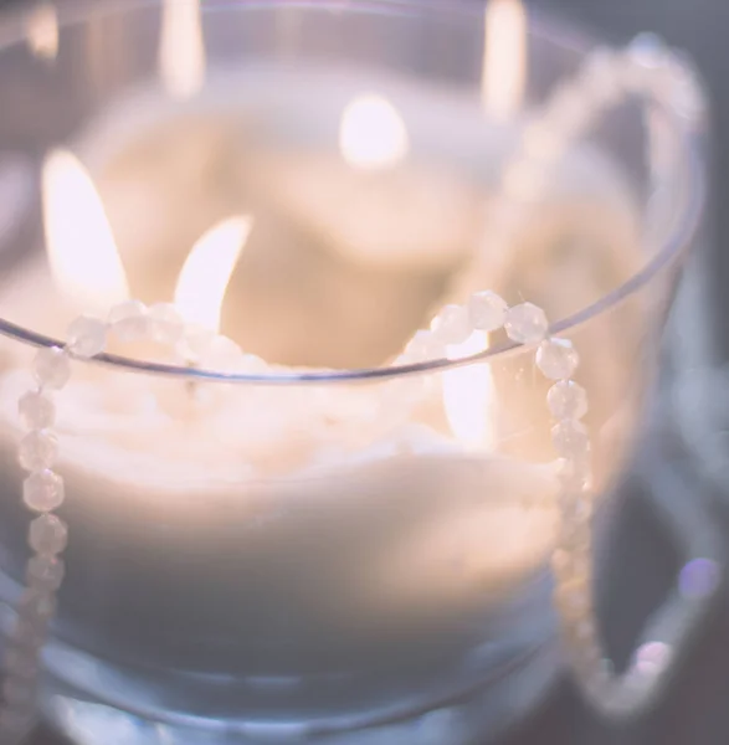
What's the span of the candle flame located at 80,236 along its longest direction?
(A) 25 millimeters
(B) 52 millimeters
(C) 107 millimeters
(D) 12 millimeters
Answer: A
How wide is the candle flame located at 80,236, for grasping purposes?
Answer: 10 millimeters
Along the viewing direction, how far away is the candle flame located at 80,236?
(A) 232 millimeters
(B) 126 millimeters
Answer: A
